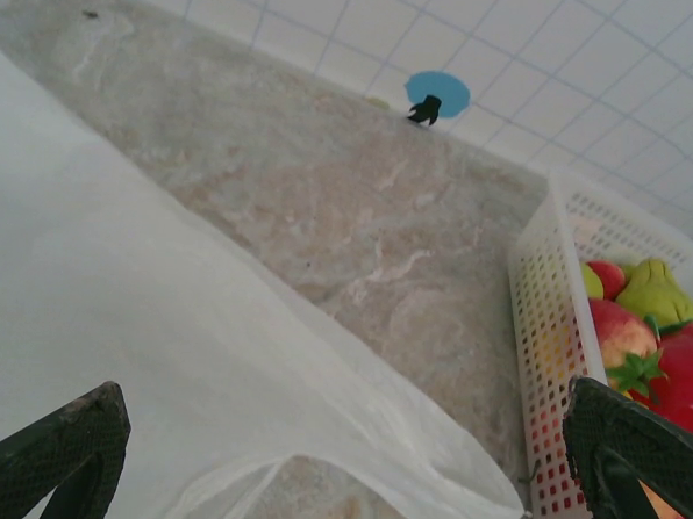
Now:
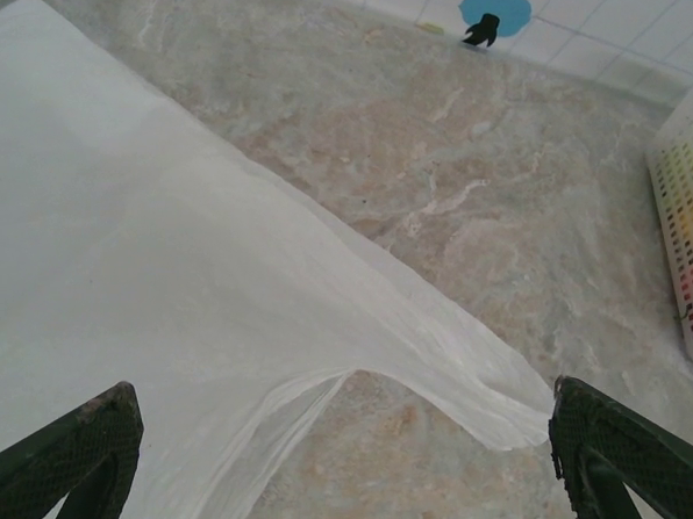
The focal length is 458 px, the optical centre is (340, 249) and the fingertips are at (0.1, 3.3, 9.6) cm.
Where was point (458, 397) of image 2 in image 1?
[408, 487]
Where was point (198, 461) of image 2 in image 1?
out of view
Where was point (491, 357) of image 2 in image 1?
[442, 439]
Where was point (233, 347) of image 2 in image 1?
[150, 427]
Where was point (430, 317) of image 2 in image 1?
[379, 394]
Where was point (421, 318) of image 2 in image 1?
[369, 395]
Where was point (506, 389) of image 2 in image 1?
[459, 477]
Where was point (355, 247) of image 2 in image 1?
[300, 314]
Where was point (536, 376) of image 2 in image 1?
[490, 462]
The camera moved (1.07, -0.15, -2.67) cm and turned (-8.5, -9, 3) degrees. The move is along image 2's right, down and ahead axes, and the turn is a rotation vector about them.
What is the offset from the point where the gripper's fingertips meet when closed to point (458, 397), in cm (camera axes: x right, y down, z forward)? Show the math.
Match in image 1: (408, 487)
Lens distortion: small
With the camera's turn undone = (408, 487) rotated by (8.5, 9, -3) degrees = (488, 408)
Shift in x = 488 - 458 = 30 px
Pixels from centre = 488 - 340 = 148 px
Depth = (focal length * move right - pixels from centre * move ahead) / shift = (458 * 1.07 - 148 * (-2.67)) / 30 = (490.06 - (-395.16)) / 30 = 885.22 / 30 = 29.5 cm
Right of the camera = (x - centre x) * depth / focal length = (458 - 340) * 29.5 / 458 = 7.6 cm
Down from the camera = (y - centre y) * depth / focal length = (397 - 249) * 29.5 / 458 = 9.5 cm
From the fingertips = (right, down, depth) - fingertips = (7.6, 9.5, 29.5) - (0.1, 3.3, 9.6) = (7.5, 6.2, 19.9) cm
Between the fingers? no
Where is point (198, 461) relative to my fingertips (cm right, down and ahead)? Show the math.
Match in image 1: out of view, so can't triangulate
Depth ~ 26.4 cm
Right of the camera ~ -8.3 cm
Down from the camera ~ 12.4 cm
From the fingertips = (right, down, depth) - fingertips = (-8.3, 12.4, 26.4) - (0.1, 3.3, 9.6) = (-8.4, 9.1, 16.8) cm
Between the fingers? no
